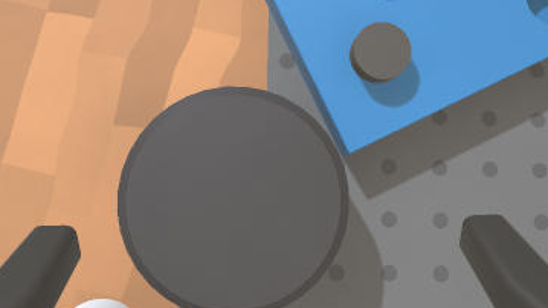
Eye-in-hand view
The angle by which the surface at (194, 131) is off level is 0 degrees.
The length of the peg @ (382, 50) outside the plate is 0.9 centimeters.
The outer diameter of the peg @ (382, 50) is 2.3 centimeters.
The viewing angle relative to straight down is 4 degrees.
